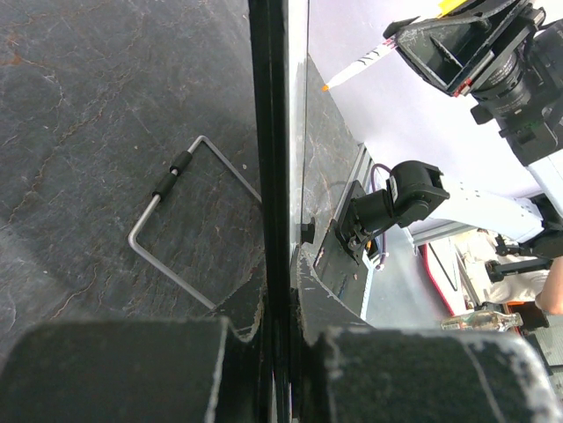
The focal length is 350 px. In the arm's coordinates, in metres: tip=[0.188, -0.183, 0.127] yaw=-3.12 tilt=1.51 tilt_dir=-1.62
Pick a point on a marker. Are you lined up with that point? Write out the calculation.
Marker: at (390, 43)
Where the gripper would land if lowered straight down: (126, 318)
Offset right in the image ~ 0.085 m
Offset up in the image ~ 0.230 m
Image right, in the arm's axes = (cos(yaw), sin(yaw)) = (cos(-3.12), sin(-3.12)) = (-1.000, -0.022)
Image up, in the arm's axes = (-sin(yaw), cos(yaw)) = (0.022, -1.000)
Move = offset right * image right + offset up * image up = 0.085 * (-1.000, -0.022) + 0.230 * (0.022, -1.000) = (-0.080, -0.232) m
New position = tip + move = (0.188, -0.183) + (-0.080, -0.232) = (0.108, -0.415) m
Length of the move = sqrt((-0.080)**2 + (-0.232)**2) = 0.245 m
Lined up (within 0.02 m)? 0.245 >= 0.02, so no
